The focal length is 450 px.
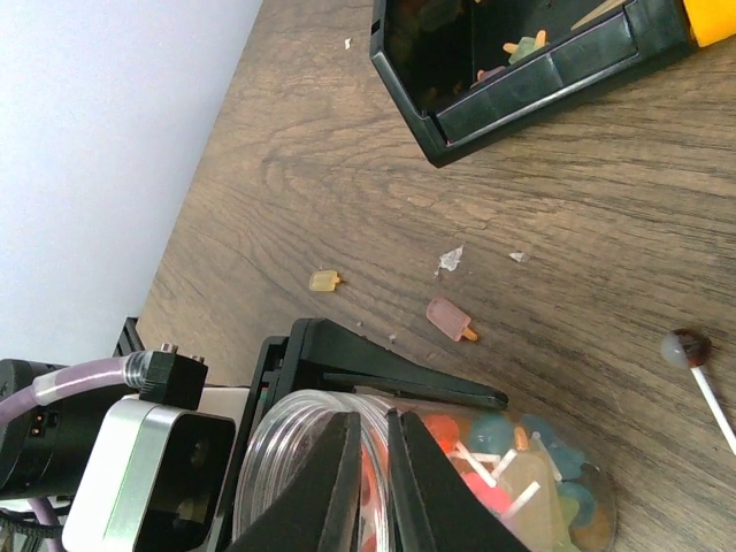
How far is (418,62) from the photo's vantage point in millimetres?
238

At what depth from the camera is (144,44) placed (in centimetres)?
60.2

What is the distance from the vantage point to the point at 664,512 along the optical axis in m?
0.155

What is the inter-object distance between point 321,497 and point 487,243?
19.8cm

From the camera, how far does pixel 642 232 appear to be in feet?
0.602

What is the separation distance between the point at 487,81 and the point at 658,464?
0.173m

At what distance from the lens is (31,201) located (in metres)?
0.582

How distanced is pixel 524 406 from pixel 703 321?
78 mm

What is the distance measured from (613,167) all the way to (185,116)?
622mm

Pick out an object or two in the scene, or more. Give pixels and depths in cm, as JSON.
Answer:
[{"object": "yellow ice-lolly sweet", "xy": [324, 280], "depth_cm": 33.3}, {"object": "cup", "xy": [289, 450], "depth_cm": 12.6}, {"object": "lollipop", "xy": [689, 349], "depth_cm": 15.1}]

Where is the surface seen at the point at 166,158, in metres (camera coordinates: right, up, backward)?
(-0.295, 0.174, -0.660)

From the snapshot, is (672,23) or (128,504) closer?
(128,504)

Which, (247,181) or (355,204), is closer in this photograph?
(355,204)

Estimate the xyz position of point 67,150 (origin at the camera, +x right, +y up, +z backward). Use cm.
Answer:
(-39.5, 16.7, -58.8)

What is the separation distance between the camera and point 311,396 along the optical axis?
0.124m

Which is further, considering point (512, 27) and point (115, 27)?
point (115, 27)

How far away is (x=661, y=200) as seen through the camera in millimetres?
181

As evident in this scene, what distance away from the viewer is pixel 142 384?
145mm
